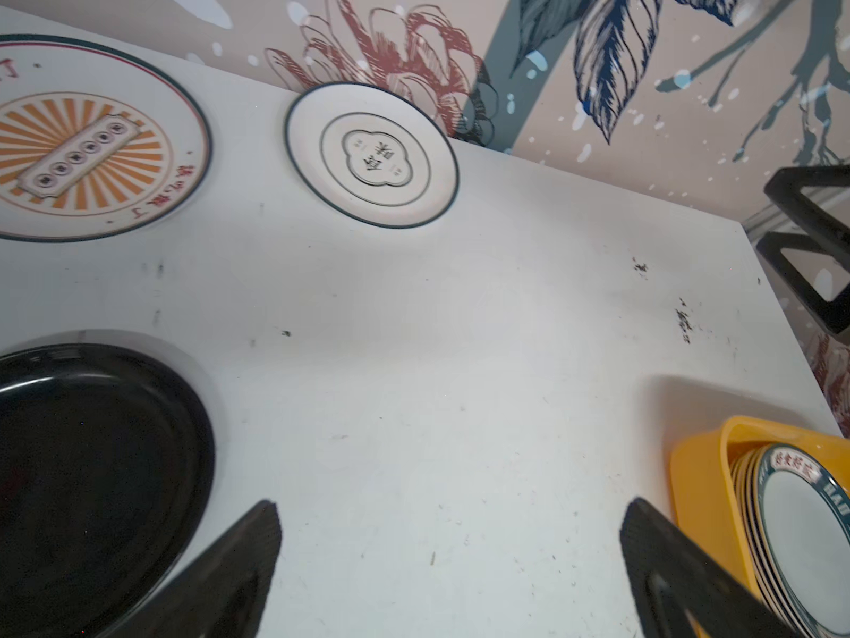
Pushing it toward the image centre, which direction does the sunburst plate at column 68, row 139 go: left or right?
right
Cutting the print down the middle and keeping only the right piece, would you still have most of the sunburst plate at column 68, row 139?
no
